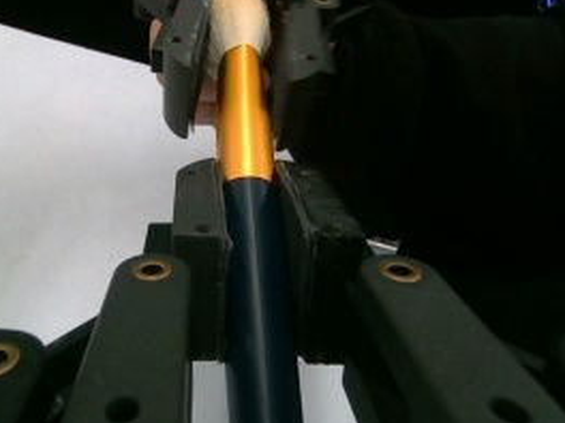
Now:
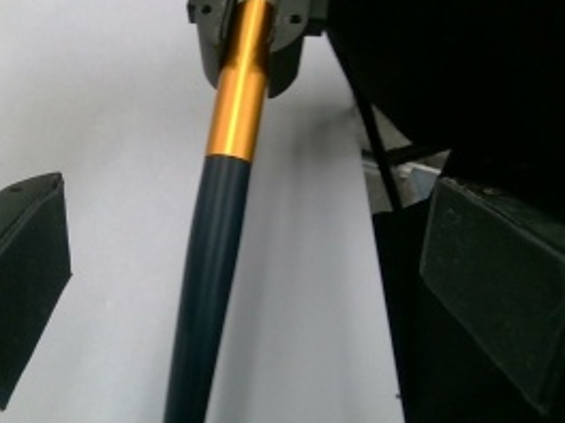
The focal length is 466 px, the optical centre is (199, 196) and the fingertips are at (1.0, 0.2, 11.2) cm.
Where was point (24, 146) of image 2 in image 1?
out of view
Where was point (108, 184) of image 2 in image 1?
[74, 263]
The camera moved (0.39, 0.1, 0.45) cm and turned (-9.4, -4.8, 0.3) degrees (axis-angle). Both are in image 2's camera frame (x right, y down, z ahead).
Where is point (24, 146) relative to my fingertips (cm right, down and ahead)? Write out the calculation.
Same point in image 1: out of view, so can't triangulate
Depth by eye: about 28.5 cm
Right of the camera = (x - centre x) * depth / focal length = (24 - 199) * 28.5 / 466 = -10.7 cm
Down from the camera = (y - centre y) * depth / focal length = (146 - 196) * 28.5 / 466 = -3.1 cm
From the fingertips = (right, down, depth) - fingertips = (-10.7, -3.1, 28.5) - (1.0, 0.2, 11.2) = (-11.7, -3.3, 17.3) cm
Is that point where the fingertips would close? no
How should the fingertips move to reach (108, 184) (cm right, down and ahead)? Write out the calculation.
Same point in image 1: (74, 263)
Lens distortion: small
Without the rotation = (74, 263) rotated by (9.4, 4.8, -0.3) degrees = (116, 186)
Disparity in x = 116 - 108 = 8 px, too small to triangulate
Depth by eye: about 27.9 cm
Right of the camera = (x - centre x) * depth / focal length = (108 - 199) * 27.9 / 466 = -5.4 cm
Down from the camera = (y - centre y) * depth / focal length = (184 - 196) * 27.9 / 466 = -0.7 cm
From the fingertips = (right, down, depth) - fingertips = (-5.4, -0.7, 27.9) - (1.0, 0.2, 11.2) = (-6.4, -0.9, 16.7) cm
Is that point where the fingertips would close? no
